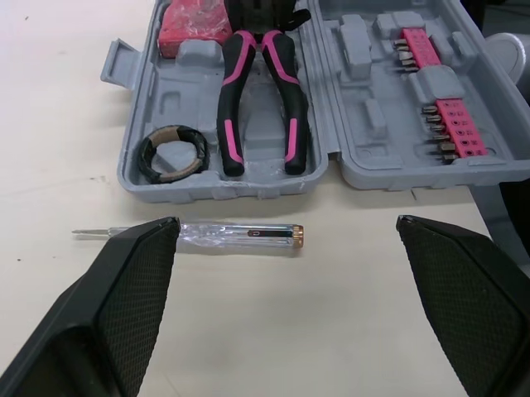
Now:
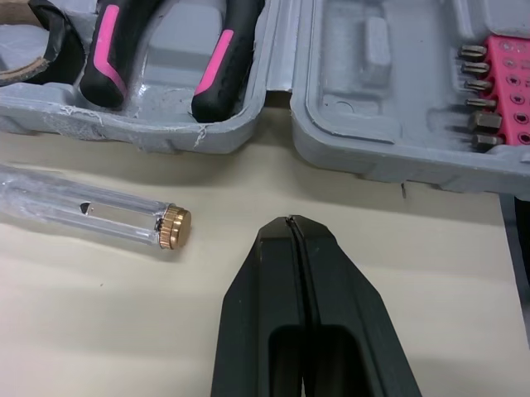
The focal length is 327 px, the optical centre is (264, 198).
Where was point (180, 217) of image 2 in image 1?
[301, 230]
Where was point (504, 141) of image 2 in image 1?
[459, 156]
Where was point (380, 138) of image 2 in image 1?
[394, 167]
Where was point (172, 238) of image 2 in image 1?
[299, 241]
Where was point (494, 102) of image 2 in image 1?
[448, 136]
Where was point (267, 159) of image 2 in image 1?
[329, 191]
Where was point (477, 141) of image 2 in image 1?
[444, 159]
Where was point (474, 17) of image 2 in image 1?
[425, 91]
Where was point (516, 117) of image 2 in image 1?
[461, 142]
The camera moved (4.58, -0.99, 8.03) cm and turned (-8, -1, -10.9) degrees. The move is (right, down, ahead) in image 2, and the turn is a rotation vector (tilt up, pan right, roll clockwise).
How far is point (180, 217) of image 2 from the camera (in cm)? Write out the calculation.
Same point in image 1: (301, 230)
Lens distortion: small
Without the rotation = (301, 230) rotated by (8, 1, 10.9) degrees = (304, 191)
Parallax in x = 304 − 180 = 124 px
Pixels from centre = 304 − 264 = 40 px
Depth = (focal length × move right − pixels from centre × move ahead) ÷ parallax = (327 × 4.58 − 40 × 8.03) ÷ 124 = (1497.66 − 321.2) ÷ 124 = 1176.46 ÷ 124 = 9.5 cm
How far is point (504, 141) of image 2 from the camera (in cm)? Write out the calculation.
Same point in image 1: (459, 156)
Lens distortion: small
Without the rotation = (459, 156) rotated by (8, 1, 10.9) degrees = (480, 148)
Parallax in x = 480 − 504 = -24 px
Pixels from centre = 480 − 264 = 216 px
Depth = (focal length × move right − pixels from centre × move ahead) ÷ parallax = (327 × 4.58 − 216 × 8.03) ÷ (-24) = (1497.66 − 1734.48) ÷ (-24) = -236.82 ÷ (-24) = 9.9 cm
